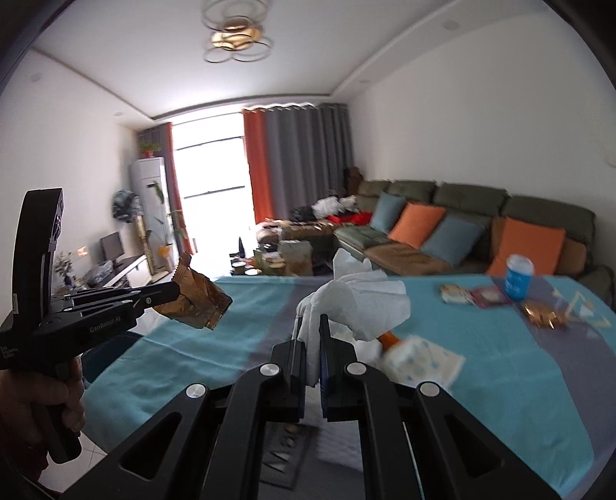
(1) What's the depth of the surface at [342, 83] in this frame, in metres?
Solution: Somewhere near 2.715 m.
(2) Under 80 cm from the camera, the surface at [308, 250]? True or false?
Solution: false
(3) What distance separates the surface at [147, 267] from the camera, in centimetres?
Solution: That's 262.1 cm.
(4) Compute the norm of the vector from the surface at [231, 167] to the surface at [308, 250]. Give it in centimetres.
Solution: Straight line: 314.8 cm.
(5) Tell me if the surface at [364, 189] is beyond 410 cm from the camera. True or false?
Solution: false
